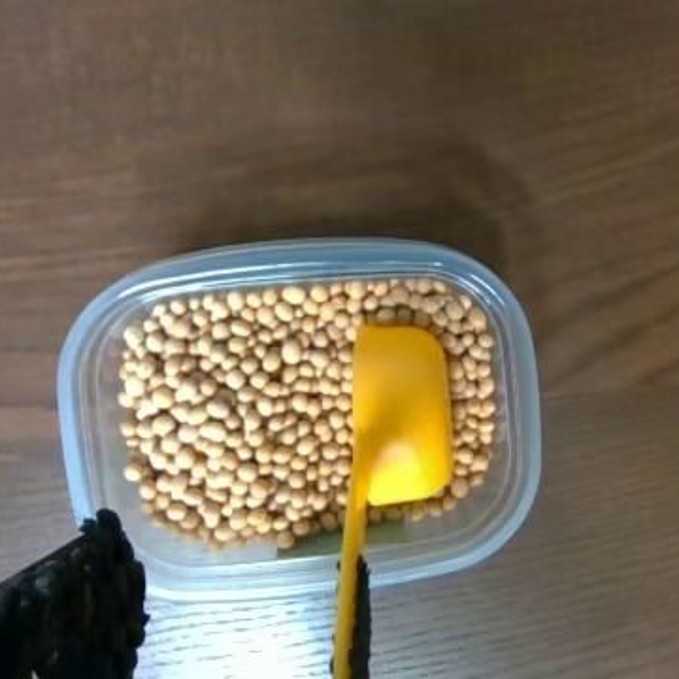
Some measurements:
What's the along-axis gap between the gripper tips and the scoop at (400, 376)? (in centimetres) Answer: The remaining forward travel before the fingers are even with the scoop at (400, 376) is 11.5 cm.
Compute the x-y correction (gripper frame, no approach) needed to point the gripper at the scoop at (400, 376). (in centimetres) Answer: The alignment correction needed for the scoop at (400, 376) in the gripper's own frame is 0.8 cm left and 2.9 cm down.
